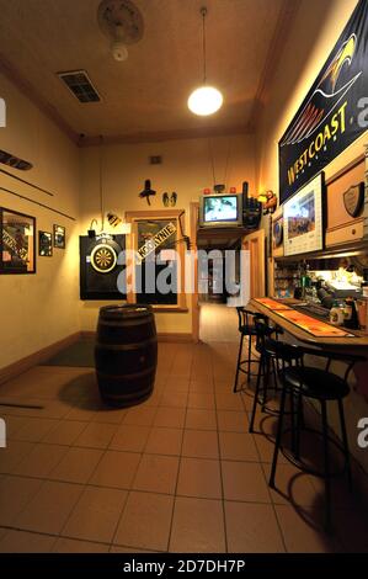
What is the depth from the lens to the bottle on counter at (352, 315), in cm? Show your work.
Edge pixels: (352, 299), (351, 329)
Actual span across the view ~ 19.0 cm
Span in pixels = sqrt((352 - 351)**2 + (329 - 299)**2) = 30 px
Focal length ~ 240 px
Depth = focal length * actual span / span in pixels = 240 * 19.0 / 30 = 152.0 cm
